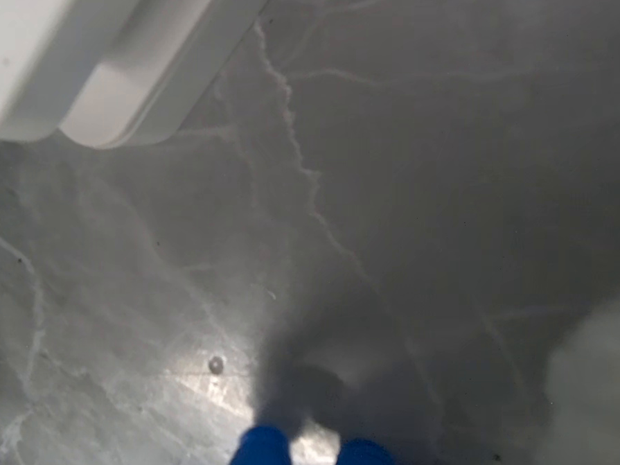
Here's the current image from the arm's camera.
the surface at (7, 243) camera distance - 12 cm
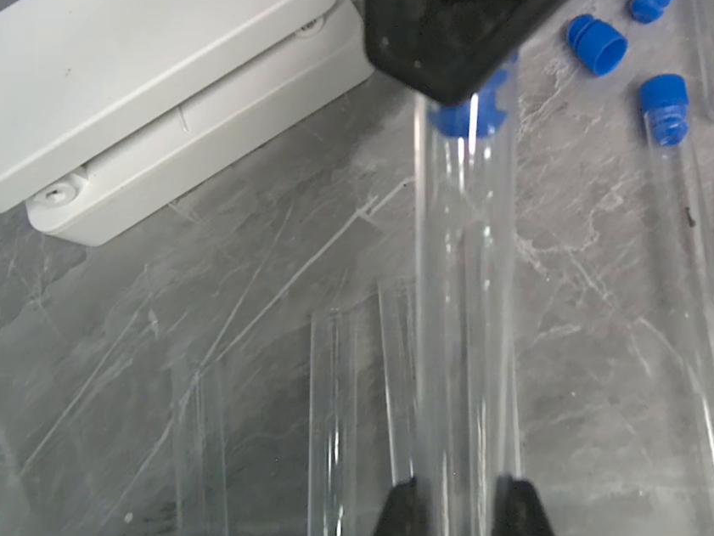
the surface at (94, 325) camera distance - 25 cm
